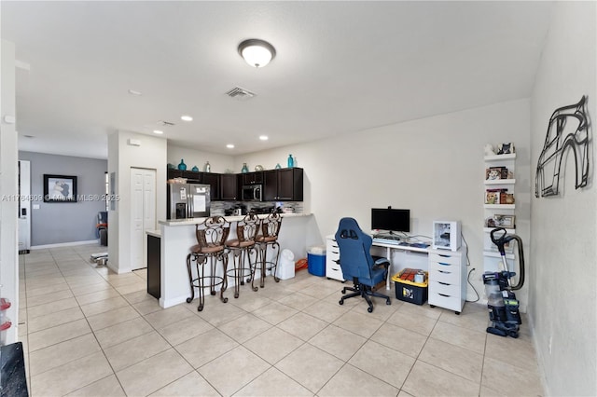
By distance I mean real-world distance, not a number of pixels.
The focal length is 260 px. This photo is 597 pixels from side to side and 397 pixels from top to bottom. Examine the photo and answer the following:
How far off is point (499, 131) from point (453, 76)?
1288mm

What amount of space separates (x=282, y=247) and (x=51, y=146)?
6105 mm

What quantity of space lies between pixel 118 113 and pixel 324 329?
4.01 metres

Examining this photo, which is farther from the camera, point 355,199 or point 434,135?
point 355,199

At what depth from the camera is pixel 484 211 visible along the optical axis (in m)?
3.37

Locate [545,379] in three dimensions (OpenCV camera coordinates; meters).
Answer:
(1.82, 1.34, 1.88)

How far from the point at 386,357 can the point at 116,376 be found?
224cm

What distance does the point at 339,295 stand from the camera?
370 cm

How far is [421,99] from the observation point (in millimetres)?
3166

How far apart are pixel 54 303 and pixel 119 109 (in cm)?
275

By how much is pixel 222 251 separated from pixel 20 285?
3.52 meters

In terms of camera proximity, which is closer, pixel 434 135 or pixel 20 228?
pixel 434 135

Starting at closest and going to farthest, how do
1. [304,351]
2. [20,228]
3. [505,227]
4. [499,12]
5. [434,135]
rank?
[499,12]
[304,351]
[505,227]
[434,135]
[20,228]

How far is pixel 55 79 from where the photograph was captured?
2643 mm

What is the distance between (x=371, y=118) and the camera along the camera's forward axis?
395cm

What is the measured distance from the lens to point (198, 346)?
7.97 feet

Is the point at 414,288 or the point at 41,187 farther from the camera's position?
the point at 41,187

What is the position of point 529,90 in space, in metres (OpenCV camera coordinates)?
(2.62, -1.22, 2.90)

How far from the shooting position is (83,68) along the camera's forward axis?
7.93 feet

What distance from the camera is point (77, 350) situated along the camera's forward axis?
236 cm

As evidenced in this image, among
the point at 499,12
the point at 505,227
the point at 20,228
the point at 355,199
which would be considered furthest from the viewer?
the point at 20,228

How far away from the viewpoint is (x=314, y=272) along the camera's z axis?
4.71 metres

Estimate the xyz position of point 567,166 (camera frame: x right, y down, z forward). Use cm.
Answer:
(151, -18, 143)
